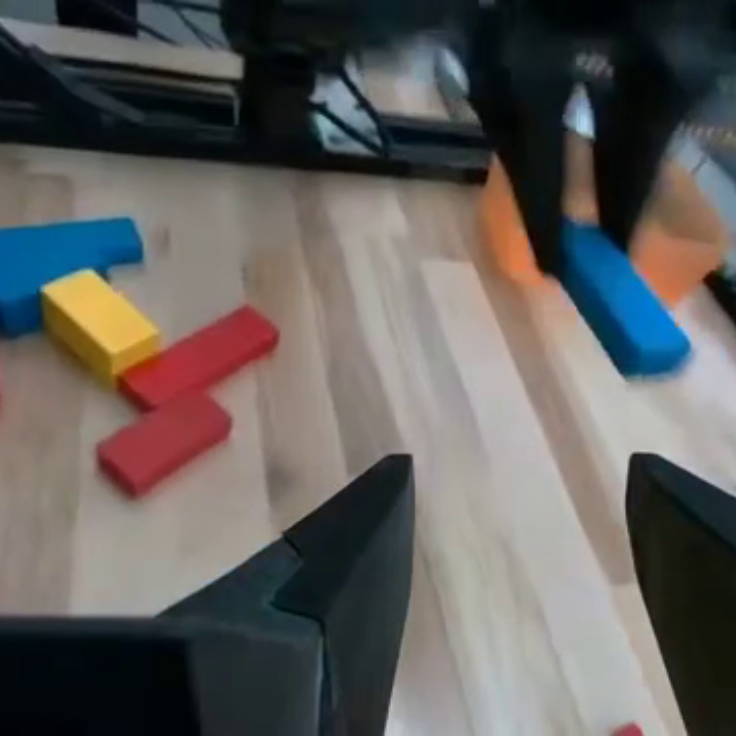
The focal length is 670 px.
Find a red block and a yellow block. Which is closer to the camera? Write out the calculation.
Red block: at (230, 344), depth ≈ 38.0 cm
Yellow block: at (107, 334), depth ≈ 34.2 cm
Compare the depths: 34.2 < 38.0
Closer to the camera: yellow block
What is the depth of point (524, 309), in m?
0.503
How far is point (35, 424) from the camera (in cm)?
32.9
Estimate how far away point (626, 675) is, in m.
0.335
